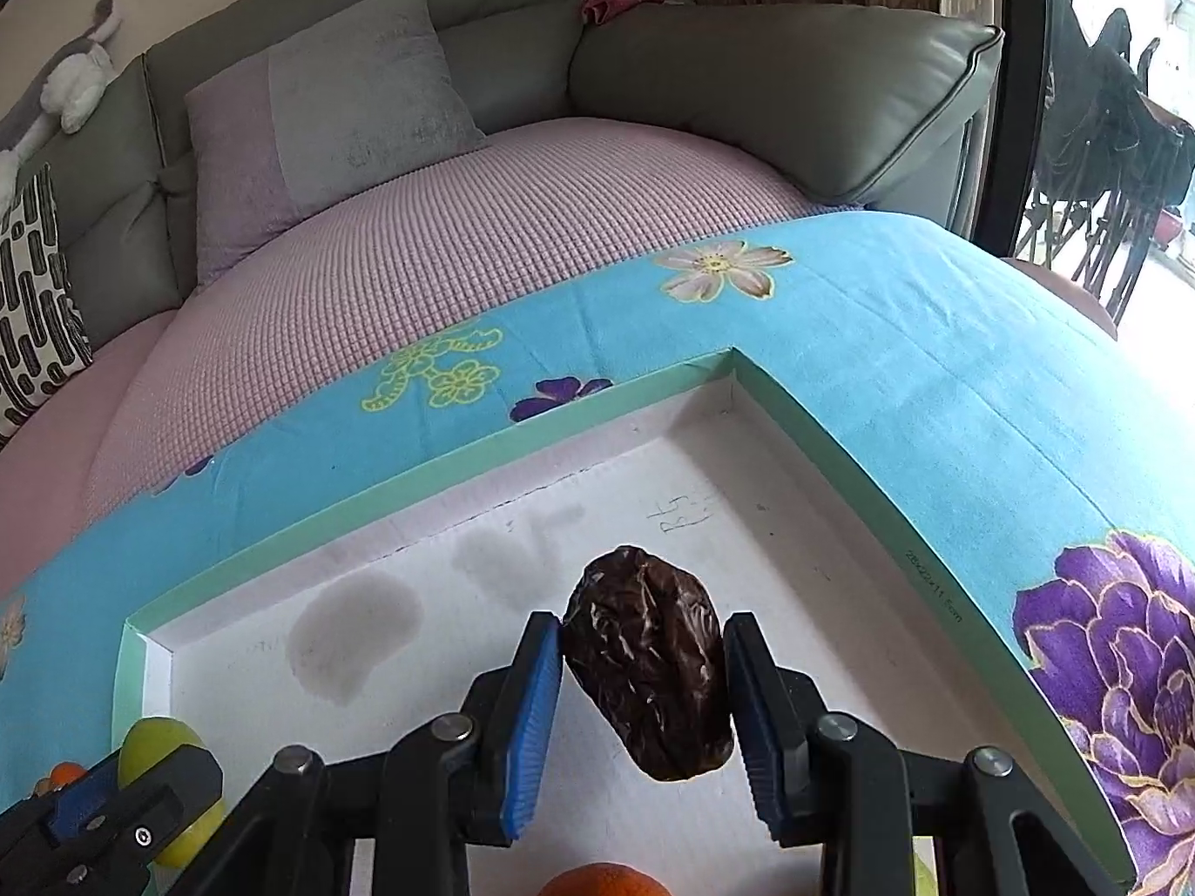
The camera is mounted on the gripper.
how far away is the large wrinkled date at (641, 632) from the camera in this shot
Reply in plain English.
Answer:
Looking through the camera, the large wrinkled date at (641, 632) is about 10.7 centimetres away.
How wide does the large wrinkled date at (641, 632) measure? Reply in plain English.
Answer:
Width-wise, the large wrinkled date at (641, 632) comes in at 3.1 centimetres.
